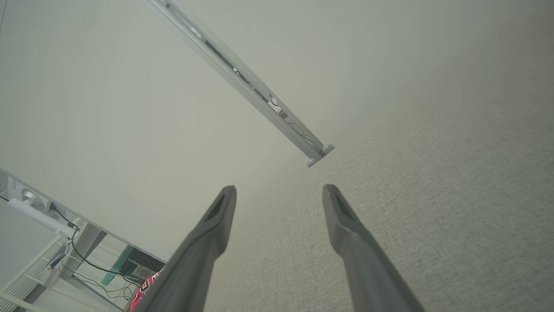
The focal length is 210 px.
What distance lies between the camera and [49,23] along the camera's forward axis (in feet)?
1.84

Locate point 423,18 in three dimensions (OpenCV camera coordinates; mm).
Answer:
(391, -361, 548)

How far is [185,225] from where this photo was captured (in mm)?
952

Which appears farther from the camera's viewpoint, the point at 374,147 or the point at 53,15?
the point at 53,15

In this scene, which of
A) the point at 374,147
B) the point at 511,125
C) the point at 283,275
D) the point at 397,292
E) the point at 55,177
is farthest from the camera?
the point at 55,177

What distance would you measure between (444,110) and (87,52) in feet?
2.89

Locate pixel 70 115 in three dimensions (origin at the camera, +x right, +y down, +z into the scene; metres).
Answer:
(-0.706, -0.137, 0.708)

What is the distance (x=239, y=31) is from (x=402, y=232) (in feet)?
2.02

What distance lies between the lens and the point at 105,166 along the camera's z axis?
814 millimetres

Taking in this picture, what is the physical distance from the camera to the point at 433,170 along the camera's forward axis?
0.23 m

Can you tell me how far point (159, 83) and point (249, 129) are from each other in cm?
31.2

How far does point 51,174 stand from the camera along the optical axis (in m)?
0.83

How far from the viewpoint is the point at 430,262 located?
0.17 metres

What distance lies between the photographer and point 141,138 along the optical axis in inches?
29.64

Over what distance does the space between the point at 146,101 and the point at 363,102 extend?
0.70 m

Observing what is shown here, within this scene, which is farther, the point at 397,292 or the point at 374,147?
the point at 374,147

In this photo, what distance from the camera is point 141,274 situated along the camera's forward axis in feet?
4.37

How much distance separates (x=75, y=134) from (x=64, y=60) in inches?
10.45

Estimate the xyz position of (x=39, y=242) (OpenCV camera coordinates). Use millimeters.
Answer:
(-1281, 476, 1080)

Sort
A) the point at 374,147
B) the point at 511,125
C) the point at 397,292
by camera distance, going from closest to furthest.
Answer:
the point at 397,292 → the point at 511,125 → the point at 374,147

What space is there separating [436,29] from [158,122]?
2.896ft

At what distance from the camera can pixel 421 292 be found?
6.24 inches

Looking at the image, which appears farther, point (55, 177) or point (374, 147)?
point (55, 177)
